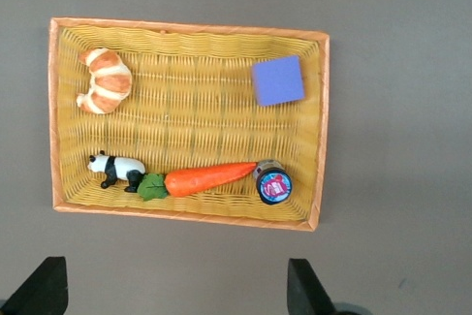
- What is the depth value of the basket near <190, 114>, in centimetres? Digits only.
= 59.2
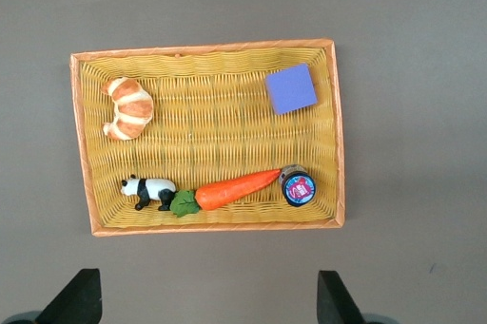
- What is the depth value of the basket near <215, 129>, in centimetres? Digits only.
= 60.9
